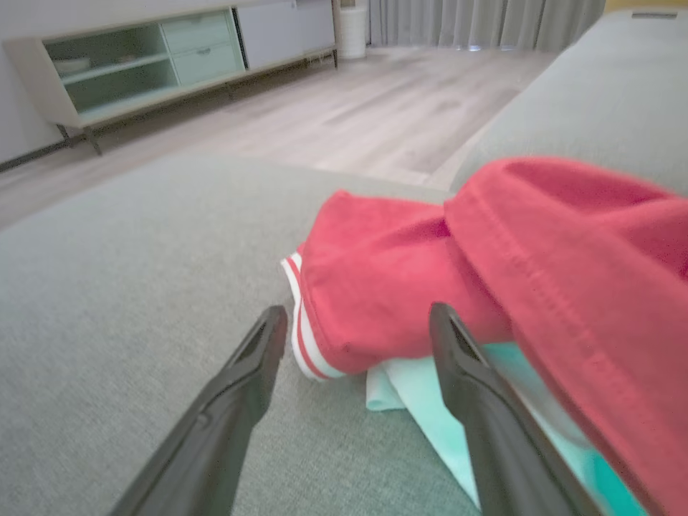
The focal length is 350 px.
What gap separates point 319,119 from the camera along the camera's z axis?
6.085 ft

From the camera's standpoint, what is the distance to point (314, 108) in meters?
2.040

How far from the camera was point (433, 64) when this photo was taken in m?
2.763

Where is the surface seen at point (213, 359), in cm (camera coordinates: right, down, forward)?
(-7.0, 5.5, 18.8)

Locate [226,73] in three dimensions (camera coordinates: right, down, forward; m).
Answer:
(-0.681, -1.070, 2.142)

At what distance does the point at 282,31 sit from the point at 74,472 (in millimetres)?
2720

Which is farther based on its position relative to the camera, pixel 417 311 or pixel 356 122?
pixel 356 122

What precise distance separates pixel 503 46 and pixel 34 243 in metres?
3.735

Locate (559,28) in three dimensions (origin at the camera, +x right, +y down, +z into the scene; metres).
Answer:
(1.719, -1.835, 2.855)

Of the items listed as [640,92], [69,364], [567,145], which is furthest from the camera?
[640,92]

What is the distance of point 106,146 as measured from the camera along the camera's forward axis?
183.6cm

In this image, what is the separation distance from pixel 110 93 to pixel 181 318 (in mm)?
2092

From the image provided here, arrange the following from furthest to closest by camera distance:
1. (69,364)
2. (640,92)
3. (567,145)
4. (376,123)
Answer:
(376,123) → (640,92) → (567,145) → (69,364)

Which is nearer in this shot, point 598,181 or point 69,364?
point 598,181

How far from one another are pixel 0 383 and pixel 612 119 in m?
0.695

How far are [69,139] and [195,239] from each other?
2.135 m

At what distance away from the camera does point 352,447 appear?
0.462 ft

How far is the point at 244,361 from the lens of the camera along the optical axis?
85 mm

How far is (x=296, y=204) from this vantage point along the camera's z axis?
33.1 cm

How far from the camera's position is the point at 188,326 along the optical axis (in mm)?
211

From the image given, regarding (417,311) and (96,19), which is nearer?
(417,311)

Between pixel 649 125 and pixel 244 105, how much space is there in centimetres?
215.8

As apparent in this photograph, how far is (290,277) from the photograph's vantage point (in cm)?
19.4
